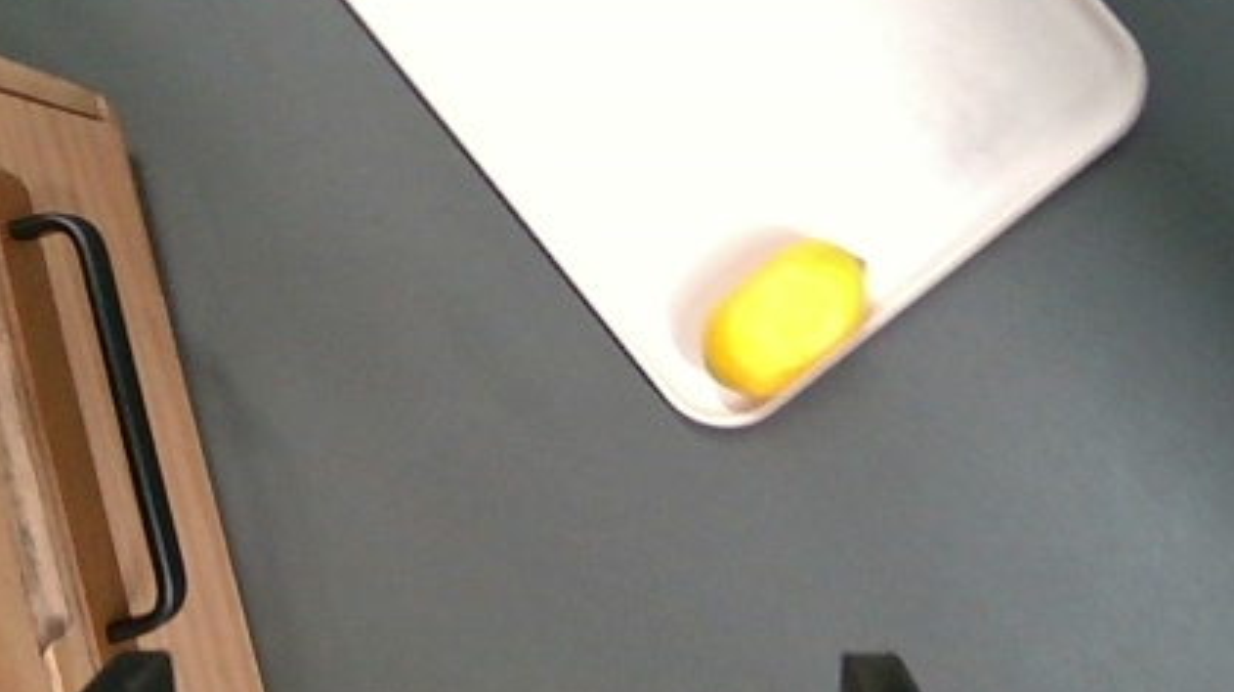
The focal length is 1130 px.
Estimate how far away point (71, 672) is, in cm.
41.0
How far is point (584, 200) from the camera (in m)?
0.544
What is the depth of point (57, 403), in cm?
44.1
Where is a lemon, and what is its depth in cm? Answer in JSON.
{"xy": [798, 306], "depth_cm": 49.3}
